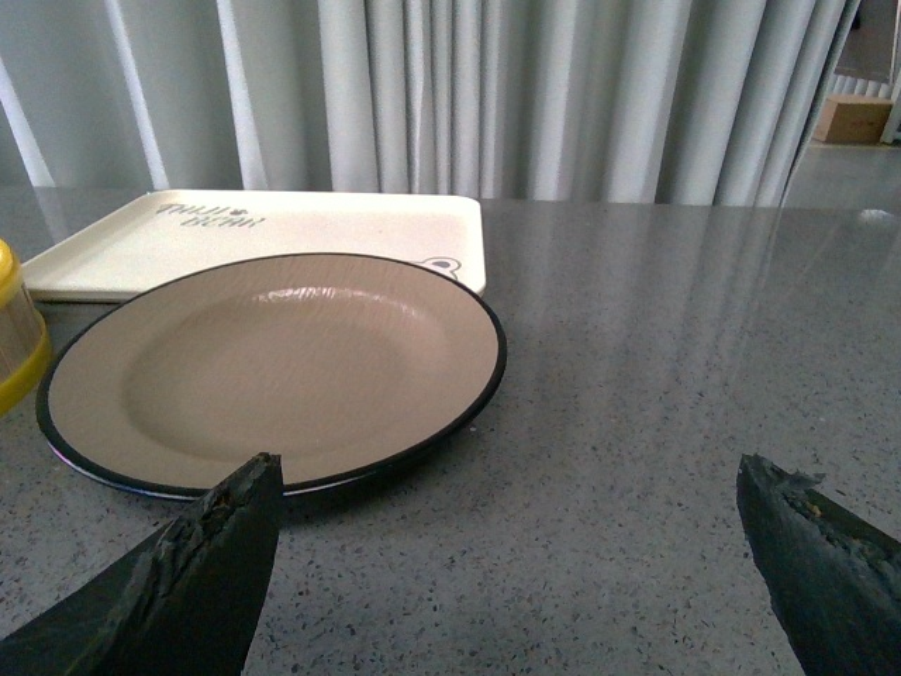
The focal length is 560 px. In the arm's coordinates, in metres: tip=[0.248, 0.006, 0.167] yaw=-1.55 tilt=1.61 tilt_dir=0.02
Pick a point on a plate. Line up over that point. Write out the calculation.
Plate: pixel (335, 362)
Spot straight below the gripper: below the picture
Error right in the picture ≈ -0.075 m
Error up in the picture ≈ 0.200 m
Picture right, in the arm's axes = (cos(yaw), sin(yaw)) = (cos(-1.55), sin(-1.55)) = (0.021, -1.000)
Picture up, in the arm's axes = (-sin(yaw), cos(yaw)) = (1.000, 0.021)
Move = error right · picture right + error up · picture up = -0.075 · (0.021, -1.000) + 0.200 · (1.000, 0.021) = (0.198, 0.079) m
New position = tip + move = (0.248, 0.006) + (0.198, 0.079) = (0.446, 0.085) m
Length of the move = √(0.198² + 0.079²) = 0.213 m
Lined up to begin with (within 0.02 m)? 0.213 ≥ 0.02, so no
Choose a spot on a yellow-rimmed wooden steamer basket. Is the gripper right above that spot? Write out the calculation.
Yellow-rimmed wooden steamer basket: pixel (23, 330)
Spot straight below the gripper: below the picture
Error right in the picture ≈ -0.263 m
Error up in the picture ≈ 0.218 m
Picture right, in the arm's axes = (cos(yaw), sin(yaw)) = (cos(-1.55), sin(-1.55)) = (0.021, -1.000)
Picture up, in the arm's axes = (-sin(yaw), cos(yaw)) = (1.000, 0.021)
Move = error right · picture right + error up · picture up = -0.263 · (0.021, -1.000) + 0.218 · (1.000, 0.021) = (0.212, 0.268) m
New position = tip + move = (0.248, 0.006) + (0.212, 0.268) = (0.460, 0.274) m
Length of the move = √(0.212² + 0.268²) = 0.342 m
Lined up (within 0.02 m)? 0.342 ≥ 0.02, so no
